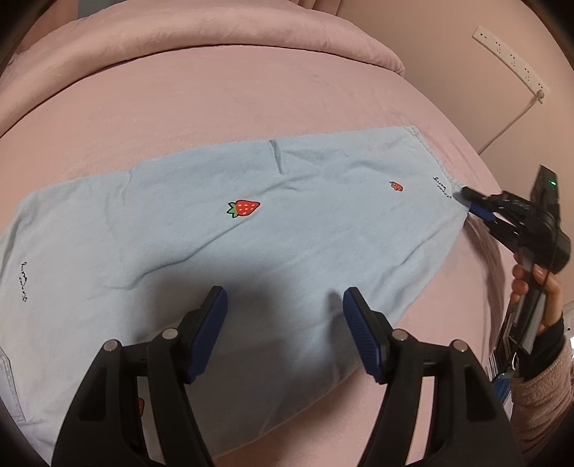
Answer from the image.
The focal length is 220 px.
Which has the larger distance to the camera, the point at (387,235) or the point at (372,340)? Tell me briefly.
The farther one is the point at (387,235).
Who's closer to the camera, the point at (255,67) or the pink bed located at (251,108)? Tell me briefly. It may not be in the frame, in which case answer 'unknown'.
Looks like the pink bed located at (251,108).
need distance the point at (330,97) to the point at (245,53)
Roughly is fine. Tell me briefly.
Around 161 mm, point to point.
